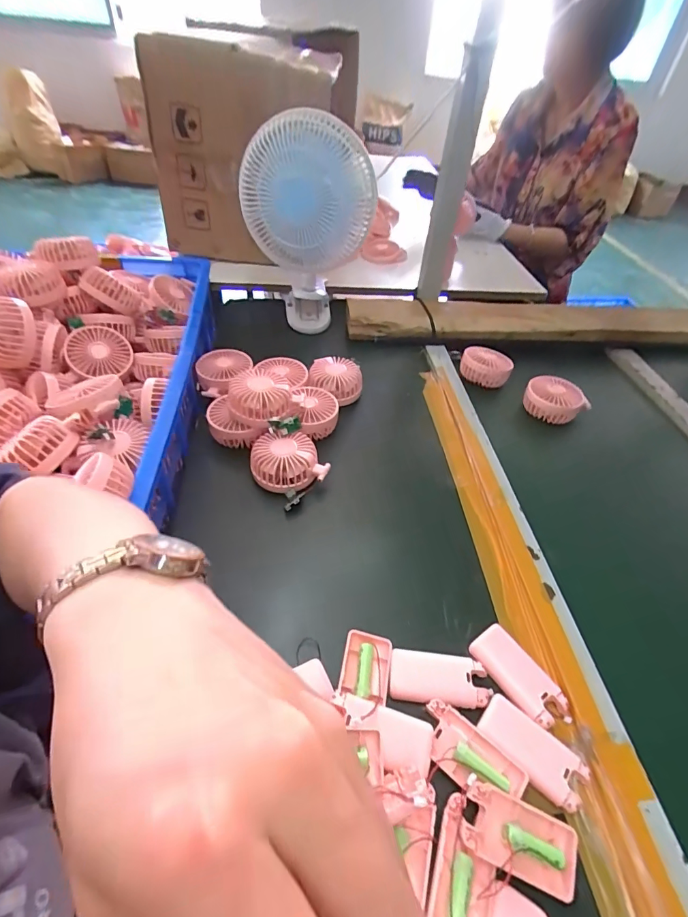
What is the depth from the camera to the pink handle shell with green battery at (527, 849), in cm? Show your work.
Edge pixels: (467, 796), (577, 854)
True size across the view ≈ 9.6 cm
Apparent size = √((577 − 467)² + (854 − 796)²) = 124 px
Focal length ≈ 430 px
Distance = focal length × true size ÷ apparent size = 430 × 9.6 ÷ 124 = 33.3 cm
